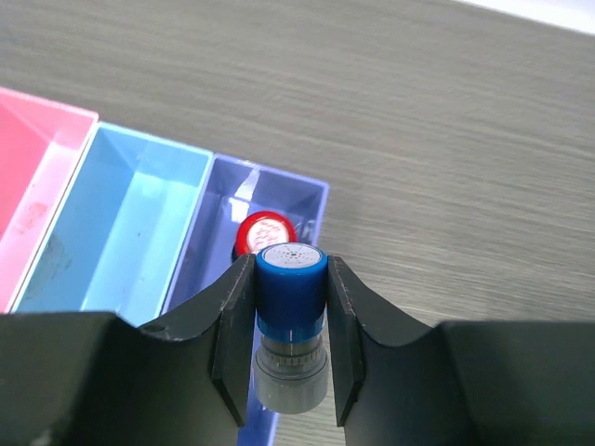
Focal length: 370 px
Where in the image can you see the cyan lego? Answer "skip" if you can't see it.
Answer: skip
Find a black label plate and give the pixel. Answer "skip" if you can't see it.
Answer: skip
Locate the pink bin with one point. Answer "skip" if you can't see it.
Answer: 37,158
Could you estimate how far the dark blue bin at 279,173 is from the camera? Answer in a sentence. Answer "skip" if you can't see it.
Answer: I'd estimate 226mm.
